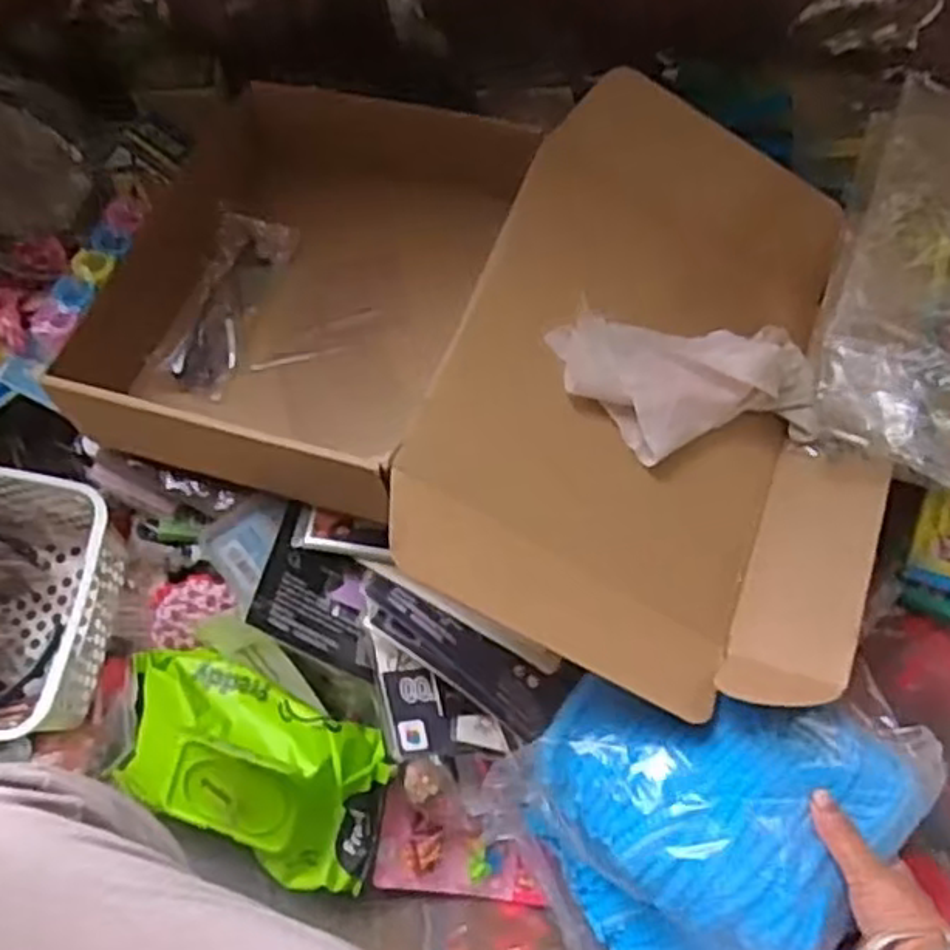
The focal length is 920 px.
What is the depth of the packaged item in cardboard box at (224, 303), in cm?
72.8
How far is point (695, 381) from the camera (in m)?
0.622
